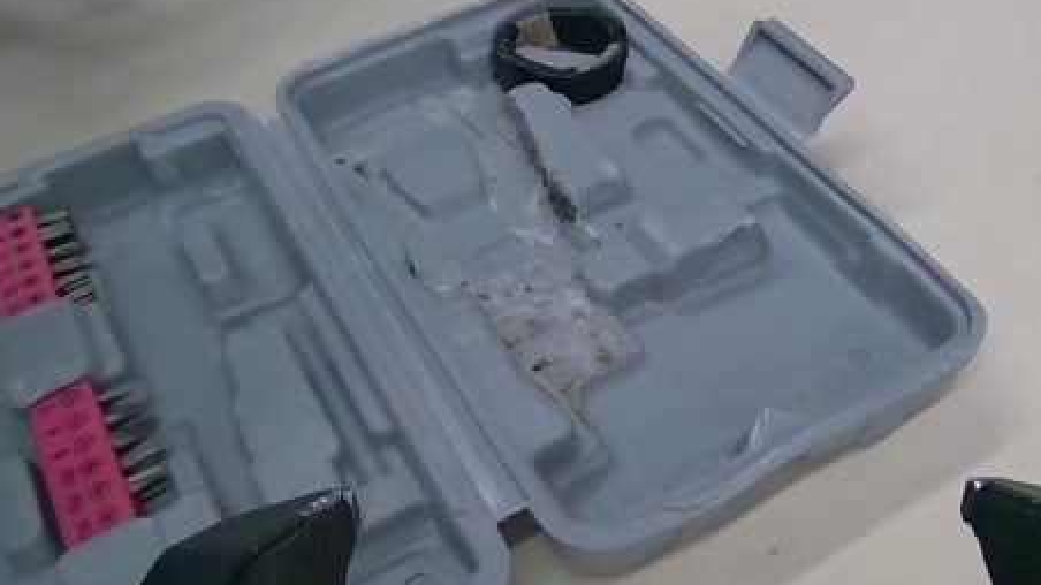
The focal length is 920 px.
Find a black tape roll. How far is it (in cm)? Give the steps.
Position in the image: (558, 28)
Endpoints: (495, 38), (626, 65)
Size in pixels = √((626 - 495)² + (65 - 38)²) = 134 px
True size ≈ 4.6 cm
Depth = focal length × true size / size in pixels = 920 × 4.6 / 134 = 31.6 cm
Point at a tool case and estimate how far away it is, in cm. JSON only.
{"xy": [445, 298], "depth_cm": 24.9}
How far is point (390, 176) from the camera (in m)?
0.278
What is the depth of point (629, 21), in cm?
30.4
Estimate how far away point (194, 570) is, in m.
0.074
